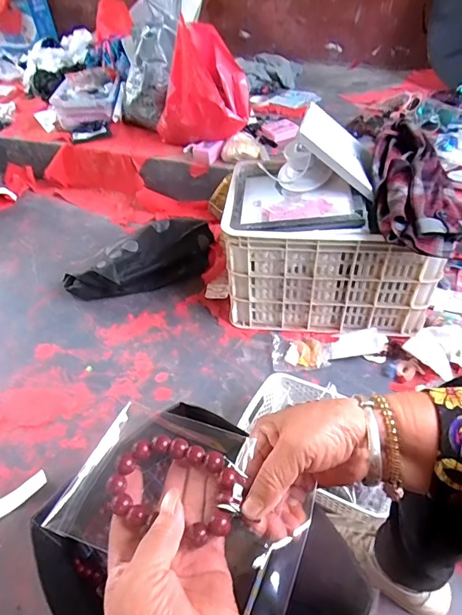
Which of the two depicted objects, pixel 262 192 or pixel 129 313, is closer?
pixel 262 192

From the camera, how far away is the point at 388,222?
830mm

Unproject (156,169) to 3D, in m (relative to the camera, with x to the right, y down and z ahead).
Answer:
(-0.277, -0.514, 1.560)

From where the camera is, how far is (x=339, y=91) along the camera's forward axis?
6.584ft

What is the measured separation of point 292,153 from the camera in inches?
38.23

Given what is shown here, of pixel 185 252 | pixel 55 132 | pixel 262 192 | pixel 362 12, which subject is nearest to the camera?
pixel 262 192

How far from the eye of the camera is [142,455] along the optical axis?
1.048 ft

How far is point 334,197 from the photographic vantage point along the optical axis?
0.939 meters

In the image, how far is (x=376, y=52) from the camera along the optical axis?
2234mm

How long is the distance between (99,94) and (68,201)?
51.6cm

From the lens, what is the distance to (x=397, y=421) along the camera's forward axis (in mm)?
289

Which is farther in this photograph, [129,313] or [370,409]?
[129,313]

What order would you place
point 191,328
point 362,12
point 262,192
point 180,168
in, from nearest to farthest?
point 262,192, point 191,328, point 180,168, point 362,12

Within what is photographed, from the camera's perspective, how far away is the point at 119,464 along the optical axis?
31.3 cm

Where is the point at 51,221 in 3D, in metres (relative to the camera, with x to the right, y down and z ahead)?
(-0.682, -0.327, 1.590)

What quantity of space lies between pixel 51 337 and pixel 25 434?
0.979 feet

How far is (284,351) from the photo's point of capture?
1027 millimetres

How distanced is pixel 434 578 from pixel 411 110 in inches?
59.10

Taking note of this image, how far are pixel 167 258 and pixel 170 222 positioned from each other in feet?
0.493

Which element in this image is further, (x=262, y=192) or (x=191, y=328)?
(x=191, y=328)

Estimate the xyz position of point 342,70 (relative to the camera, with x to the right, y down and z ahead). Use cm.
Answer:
(58.2, -124.2, 219.0)

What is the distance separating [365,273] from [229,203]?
1.218 feet

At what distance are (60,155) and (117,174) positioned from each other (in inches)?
10.11
